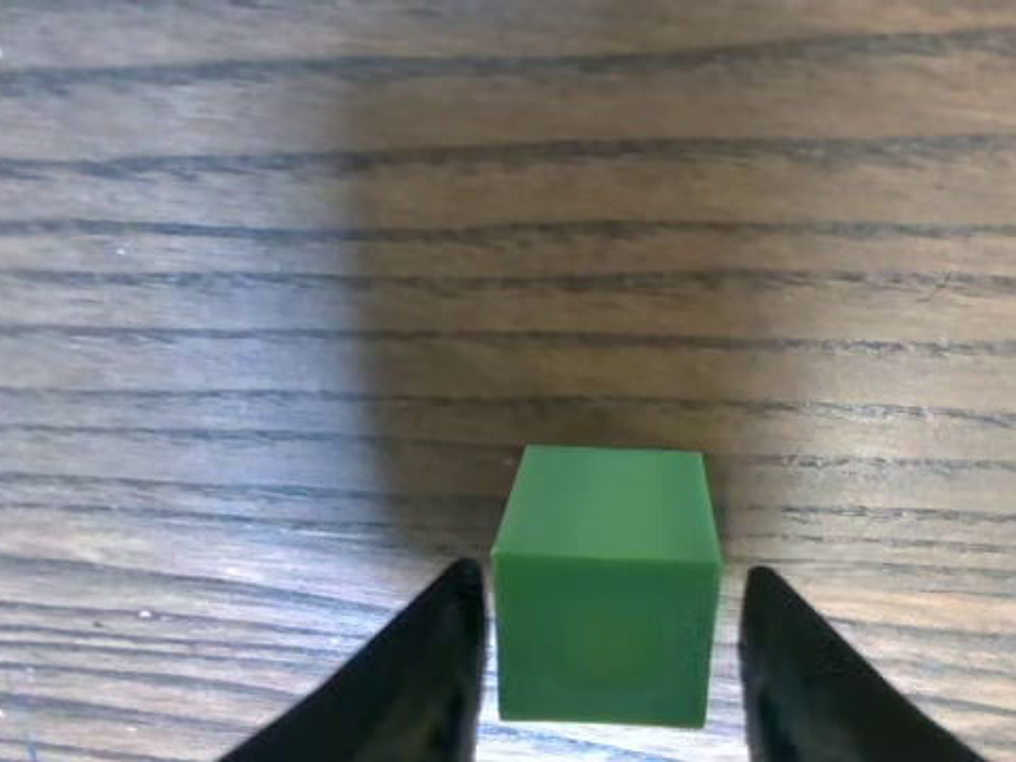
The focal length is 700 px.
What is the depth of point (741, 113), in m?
0.091
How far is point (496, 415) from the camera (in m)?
0.106
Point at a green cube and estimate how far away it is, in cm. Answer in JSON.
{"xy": [608, 542], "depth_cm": 8.2}
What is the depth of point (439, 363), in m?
0.104
